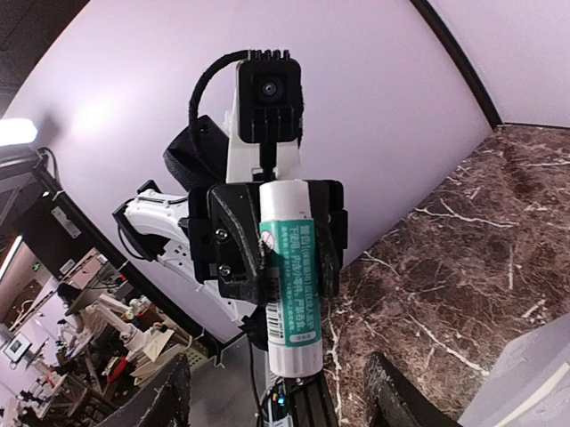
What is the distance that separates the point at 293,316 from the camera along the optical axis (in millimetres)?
115

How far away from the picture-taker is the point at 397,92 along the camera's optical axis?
2.151 ft

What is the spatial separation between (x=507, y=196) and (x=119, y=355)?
10.791 ft

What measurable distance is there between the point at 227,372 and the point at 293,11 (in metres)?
0.876

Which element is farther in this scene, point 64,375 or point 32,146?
point 64,375

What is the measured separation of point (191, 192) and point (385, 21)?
2.295ft

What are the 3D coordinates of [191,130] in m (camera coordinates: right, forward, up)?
(-0.069, 0.235, 0.068)

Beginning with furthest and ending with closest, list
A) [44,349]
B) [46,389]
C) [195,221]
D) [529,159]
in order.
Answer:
[44,349] → [46,389] → [529,159] → [195,221]

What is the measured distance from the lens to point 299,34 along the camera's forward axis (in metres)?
0.607

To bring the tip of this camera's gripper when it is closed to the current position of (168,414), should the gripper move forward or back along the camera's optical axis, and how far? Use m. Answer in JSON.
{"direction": "back", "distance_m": 0.021}

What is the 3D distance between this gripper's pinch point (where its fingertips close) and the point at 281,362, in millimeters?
24

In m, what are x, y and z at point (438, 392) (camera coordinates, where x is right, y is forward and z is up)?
(0.209, 0.309, -0.230)

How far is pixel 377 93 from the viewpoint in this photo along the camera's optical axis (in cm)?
65.4

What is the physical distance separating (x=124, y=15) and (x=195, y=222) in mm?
677

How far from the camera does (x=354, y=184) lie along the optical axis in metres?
0.703

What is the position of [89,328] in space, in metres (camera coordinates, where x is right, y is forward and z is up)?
(-1.949, 2.618, -1.194)

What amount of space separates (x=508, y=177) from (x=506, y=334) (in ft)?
1.145

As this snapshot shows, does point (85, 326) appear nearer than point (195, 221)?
No

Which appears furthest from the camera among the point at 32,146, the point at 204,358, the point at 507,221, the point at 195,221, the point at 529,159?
the point at 204,358

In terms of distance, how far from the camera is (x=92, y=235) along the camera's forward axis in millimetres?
677

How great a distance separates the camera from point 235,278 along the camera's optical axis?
0.550 ft

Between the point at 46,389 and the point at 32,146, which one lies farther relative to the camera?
the point at 46,389

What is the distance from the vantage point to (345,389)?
0.424m

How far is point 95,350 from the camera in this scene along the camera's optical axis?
9.189 ft

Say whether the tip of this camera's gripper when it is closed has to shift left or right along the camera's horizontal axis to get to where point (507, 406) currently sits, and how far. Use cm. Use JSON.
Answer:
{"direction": "right", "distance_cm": 25.6}

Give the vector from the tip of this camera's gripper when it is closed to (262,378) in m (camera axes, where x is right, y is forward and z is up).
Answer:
(-0.031, 0.487, -0.295)

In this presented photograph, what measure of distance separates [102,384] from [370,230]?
3422 millimetres
